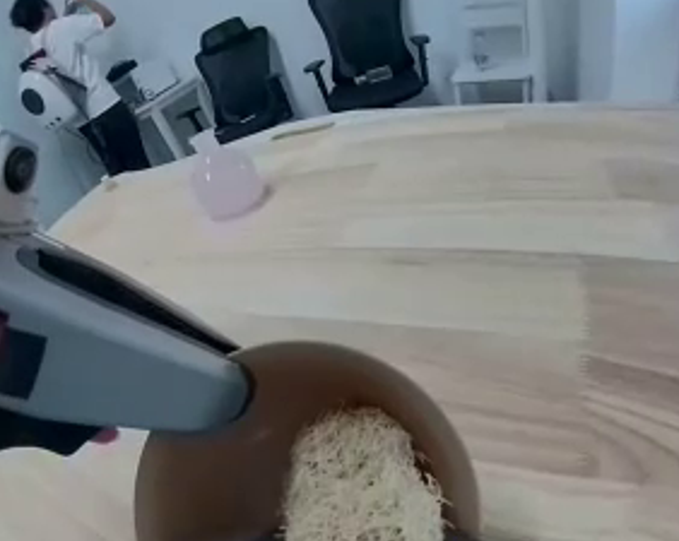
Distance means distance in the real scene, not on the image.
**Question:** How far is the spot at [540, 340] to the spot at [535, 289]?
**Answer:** 1.6 inches

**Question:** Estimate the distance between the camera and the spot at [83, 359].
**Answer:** 3.1 inches

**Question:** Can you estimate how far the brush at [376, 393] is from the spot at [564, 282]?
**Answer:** Brush not found

